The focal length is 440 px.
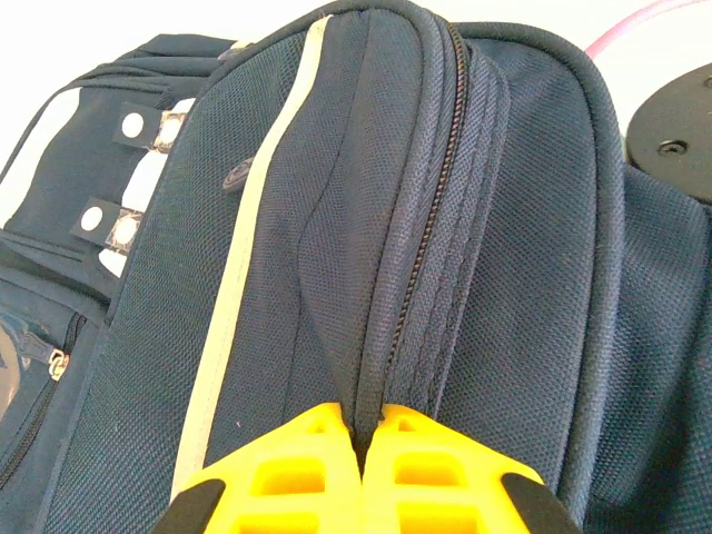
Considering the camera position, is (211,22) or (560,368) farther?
(211,22)

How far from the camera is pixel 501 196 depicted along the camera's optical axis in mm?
100

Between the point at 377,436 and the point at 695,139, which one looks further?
the point at 695,139

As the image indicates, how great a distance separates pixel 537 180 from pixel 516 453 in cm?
5.7

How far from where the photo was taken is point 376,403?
0.082 meters

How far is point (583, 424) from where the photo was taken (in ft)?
0.270

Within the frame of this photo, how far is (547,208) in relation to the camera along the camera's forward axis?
0.094m

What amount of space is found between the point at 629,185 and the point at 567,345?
0.175ft

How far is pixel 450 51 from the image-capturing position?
95 millimetres

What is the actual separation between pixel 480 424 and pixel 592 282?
0.121ft

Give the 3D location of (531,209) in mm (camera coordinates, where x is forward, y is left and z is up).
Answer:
(96, -38, 12)

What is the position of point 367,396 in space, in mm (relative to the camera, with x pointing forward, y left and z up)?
(83, -2, -25)

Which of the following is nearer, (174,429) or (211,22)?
(174,429)

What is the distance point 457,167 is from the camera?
9.1 centimetres

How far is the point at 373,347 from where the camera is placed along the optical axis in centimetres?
8.4

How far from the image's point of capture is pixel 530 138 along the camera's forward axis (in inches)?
3.94

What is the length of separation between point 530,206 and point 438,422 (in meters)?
0.051

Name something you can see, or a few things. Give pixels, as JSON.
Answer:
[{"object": "bag", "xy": [334, 223]}]
